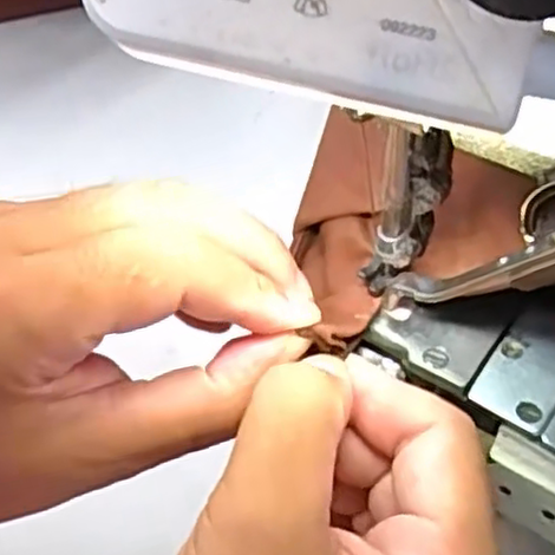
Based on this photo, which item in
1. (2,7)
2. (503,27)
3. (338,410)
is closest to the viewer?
(503,27)

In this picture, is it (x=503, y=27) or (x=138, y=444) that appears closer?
(x=503, y=27)

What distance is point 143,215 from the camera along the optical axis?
201 mm

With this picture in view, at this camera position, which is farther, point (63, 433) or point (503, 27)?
point (63, 433)

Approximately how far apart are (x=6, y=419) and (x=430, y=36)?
13.3 cm

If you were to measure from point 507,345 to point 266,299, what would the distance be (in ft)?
0.23

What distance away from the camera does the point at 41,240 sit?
0.641 feet

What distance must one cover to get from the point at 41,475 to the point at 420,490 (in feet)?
0.32

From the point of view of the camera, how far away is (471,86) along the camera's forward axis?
12.6cm

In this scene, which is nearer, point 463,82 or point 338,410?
point 463,82

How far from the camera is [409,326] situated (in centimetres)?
23.4

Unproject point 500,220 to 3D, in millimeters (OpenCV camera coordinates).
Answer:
(64, -16, 235)

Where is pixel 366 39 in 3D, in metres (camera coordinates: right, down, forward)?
(0.014, -0.037, 0.128)

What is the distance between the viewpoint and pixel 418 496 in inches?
7.70

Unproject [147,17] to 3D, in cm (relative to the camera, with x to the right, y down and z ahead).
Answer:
(-2.2, -4.3, 13.5)

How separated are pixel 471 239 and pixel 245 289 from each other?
7.4cm

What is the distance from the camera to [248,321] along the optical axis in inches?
8.35

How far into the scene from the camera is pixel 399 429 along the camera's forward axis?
211 mm

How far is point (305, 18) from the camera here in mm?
130

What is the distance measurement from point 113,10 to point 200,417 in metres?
0.11

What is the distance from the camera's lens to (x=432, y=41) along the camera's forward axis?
0.13m

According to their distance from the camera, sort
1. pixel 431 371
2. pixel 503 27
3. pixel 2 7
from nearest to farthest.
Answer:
pixel 503 27 → pixel 431 371 → pixel 2 7
